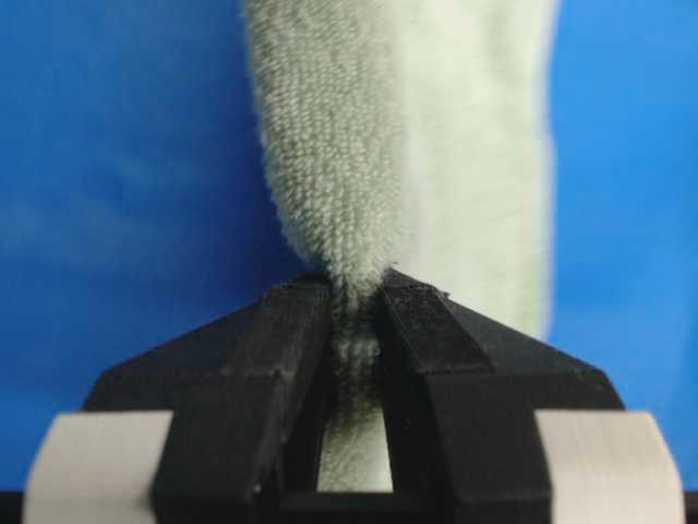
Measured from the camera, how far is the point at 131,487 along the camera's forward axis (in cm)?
7.4

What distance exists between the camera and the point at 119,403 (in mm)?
89

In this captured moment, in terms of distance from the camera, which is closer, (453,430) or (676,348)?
(453,430)

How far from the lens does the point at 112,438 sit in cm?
7.9

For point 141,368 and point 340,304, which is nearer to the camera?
point 141,368

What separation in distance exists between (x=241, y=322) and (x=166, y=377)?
0.082 feet

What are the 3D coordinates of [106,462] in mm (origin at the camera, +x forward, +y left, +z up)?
(76, 25, -22)

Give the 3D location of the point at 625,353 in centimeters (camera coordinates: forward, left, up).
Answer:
(34.8, -14.5, -4.8)

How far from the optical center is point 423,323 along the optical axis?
11.6cm

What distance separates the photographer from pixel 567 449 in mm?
77

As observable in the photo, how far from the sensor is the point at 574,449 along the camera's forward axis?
0.077m

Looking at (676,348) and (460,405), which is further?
(676,348)

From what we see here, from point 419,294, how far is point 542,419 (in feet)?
0.170

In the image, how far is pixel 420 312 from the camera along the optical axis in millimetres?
122

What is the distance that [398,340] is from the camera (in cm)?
11.8

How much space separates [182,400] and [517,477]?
0.043 meters

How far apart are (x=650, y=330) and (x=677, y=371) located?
26 millimetres

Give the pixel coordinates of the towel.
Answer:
[402,164]
